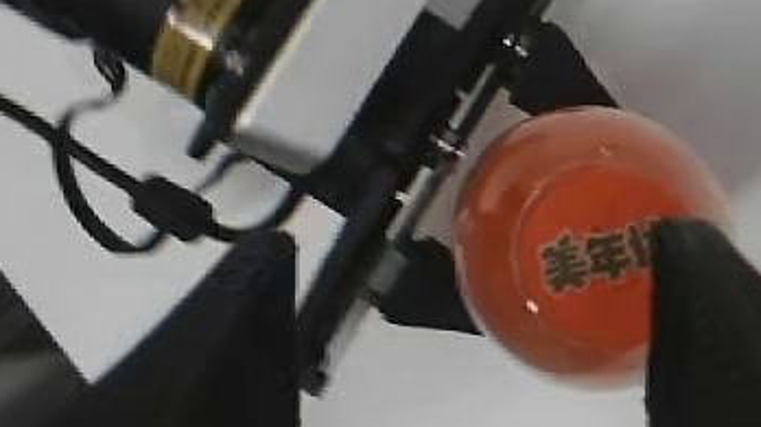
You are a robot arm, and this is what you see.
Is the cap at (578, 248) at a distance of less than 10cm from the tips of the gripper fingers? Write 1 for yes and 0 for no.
1
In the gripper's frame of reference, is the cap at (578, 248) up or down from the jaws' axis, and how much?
down: 2.2cm
